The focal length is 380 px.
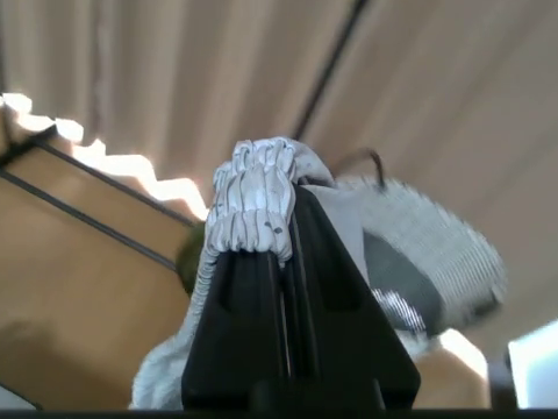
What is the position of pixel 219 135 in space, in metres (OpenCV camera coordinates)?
(-0.163, -0.201, 1.022)

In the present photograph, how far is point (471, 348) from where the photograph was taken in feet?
3.94

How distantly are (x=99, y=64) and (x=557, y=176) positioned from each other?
111.8 cm

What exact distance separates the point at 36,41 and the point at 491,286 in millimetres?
1289

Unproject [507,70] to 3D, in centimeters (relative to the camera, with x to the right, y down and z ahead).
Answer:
(42.3, -25.8, 73.0)

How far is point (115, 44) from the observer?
93.2 cm

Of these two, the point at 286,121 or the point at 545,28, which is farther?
the point at 286,121

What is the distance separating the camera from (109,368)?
2.600 ft

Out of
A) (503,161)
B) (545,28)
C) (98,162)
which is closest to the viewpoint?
(545,28)

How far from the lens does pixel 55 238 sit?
3.103 feet

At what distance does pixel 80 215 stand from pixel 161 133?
322 mm

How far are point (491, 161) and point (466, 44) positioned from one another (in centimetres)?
25.6

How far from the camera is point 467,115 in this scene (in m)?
0.80

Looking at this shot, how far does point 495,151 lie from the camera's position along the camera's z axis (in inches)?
32.50

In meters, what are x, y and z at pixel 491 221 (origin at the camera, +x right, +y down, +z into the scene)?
(0.502, 0.029, 0.932)

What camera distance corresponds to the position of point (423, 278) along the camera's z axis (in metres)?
0.91

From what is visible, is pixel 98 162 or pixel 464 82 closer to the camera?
pixel 464 82

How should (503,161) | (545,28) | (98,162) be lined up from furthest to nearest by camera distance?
(98,162)
(503,161)
(545,28)

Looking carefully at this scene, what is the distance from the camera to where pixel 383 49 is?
0.77 meters

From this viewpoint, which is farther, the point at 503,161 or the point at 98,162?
the point at 98,162

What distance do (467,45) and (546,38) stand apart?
0.12 metres

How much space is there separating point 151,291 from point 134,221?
23.2cm

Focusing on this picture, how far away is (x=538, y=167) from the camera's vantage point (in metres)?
0.82
